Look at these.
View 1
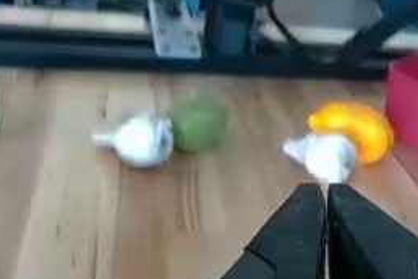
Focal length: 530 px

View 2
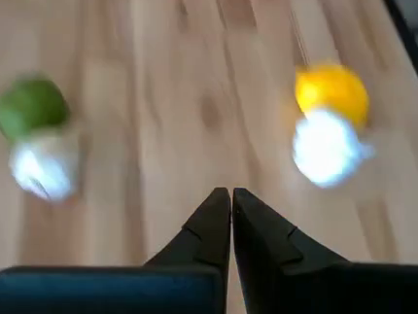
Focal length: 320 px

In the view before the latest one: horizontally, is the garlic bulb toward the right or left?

Left.

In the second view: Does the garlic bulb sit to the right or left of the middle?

Right.

